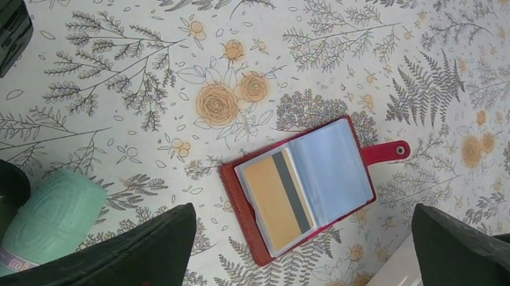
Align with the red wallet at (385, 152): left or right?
Right.

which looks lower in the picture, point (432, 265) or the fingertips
Point (432, 265).

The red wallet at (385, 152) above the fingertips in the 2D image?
Yes.

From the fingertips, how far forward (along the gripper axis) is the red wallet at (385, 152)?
204mm.

